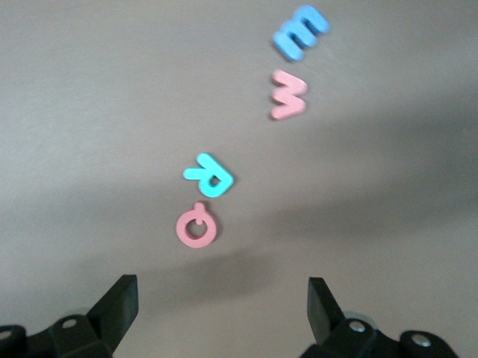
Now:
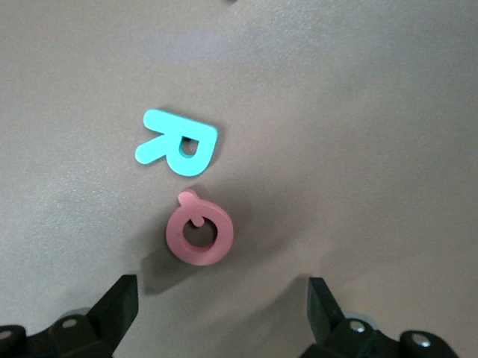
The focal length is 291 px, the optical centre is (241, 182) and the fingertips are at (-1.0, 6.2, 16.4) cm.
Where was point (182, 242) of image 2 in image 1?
[184, 230]
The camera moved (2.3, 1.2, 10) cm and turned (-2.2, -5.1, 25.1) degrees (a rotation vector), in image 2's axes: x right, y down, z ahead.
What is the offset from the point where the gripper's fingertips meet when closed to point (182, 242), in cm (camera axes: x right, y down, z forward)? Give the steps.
Same point in image 1: (184, 230)
Lens distortion: small
Without the rotation = (184, 230) rotated by (2.2, 5.1, -25.1) degrees = (233, 232)
Shift in x = 233 - 182 = 51 px
Pixels from centre = 233 - 241 = -8 px
Depth = (focal length × move right - pixels from centre × move ahead) / shift = (291 × 2.3 - (-8) × 10) / 51 = (669.3 - (-80)) / 51 = 749.3 / 51 = 14.7 cm
Right of the camera = (x - centre x) × depth / focal length = (182 - 241) × 14.7 / 291 = -3.0 cm
Down from the camera = (y - centre y) × depth / focal length = (242 - 182) × 14.7 / 291 = 3.0 cm
Offset = (right, down, depth) - fingertips = (-3.0, 3.0, 14.7) - (-1.0, 6.2, 16.4) = (-2.0, -3.2, -1.7) cm
Between the fingers? no
